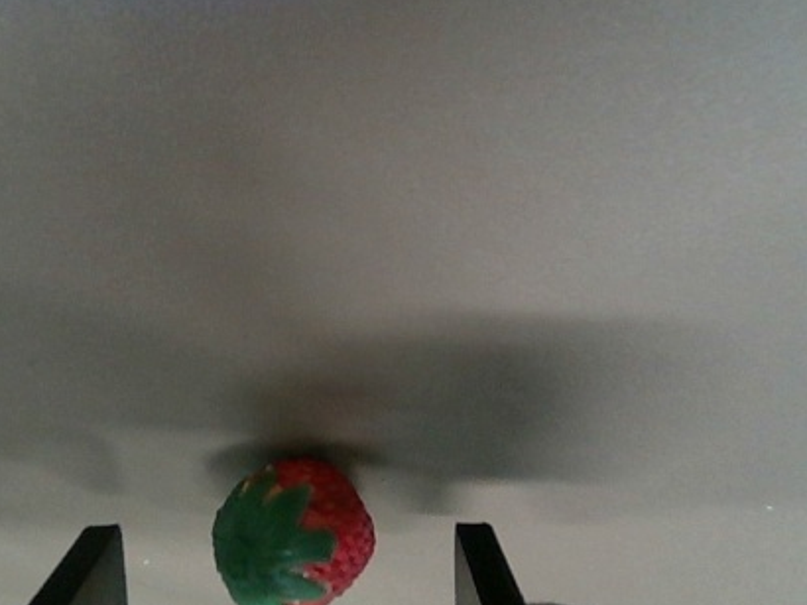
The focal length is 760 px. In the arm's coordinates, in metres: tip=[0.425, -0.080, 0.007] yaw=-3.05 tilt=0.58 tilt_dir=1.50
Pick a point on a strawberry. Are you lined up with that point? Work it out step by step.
Strawberry: at (292, 538)
Spot straight below the gripper: (289, 552)
Gap right in the picture ≈ 0.002 m
Gap up in the picture ≈ 0.016 m
Picture right, in the arm's axes = (cos(yaw), sin(yaw)) = (cos(-3.05), sin(-3.05)) = (-0.996, -0.091)
Picture up, in the arm's axes = (-sin(yaw), cos(yaw)) = (0.091, -0.996)
Move = gap right * picture right + gap up * picture up = 0.002 * (-0.996, -0.091) + 0.016 * (0.091, -0.996) = (-0.001, -0.016) m
Goal = tip + move = (0.425, -0.080) + (-0.001, -0.016) = (0.424, -0.096) m
Distance to move = sqrt((-0.001)^2 + (-0.016)^2) = 0.016 m
Lined up (within 0.02 m)? 0.016 < 0.02, so yes
